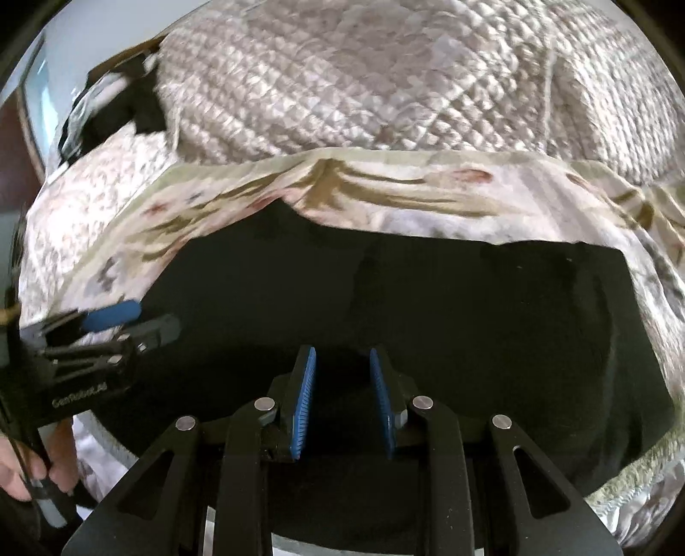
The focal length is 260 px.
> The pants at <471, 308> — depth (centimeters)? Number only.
14.2
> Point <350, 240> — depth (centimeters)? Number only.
20.4
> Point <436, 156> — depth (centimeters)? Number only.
35.6
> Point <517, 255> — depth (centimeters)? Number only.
15.8
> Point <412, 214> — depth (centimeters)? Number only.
24.2
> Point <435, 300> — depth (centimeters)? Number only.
15.2
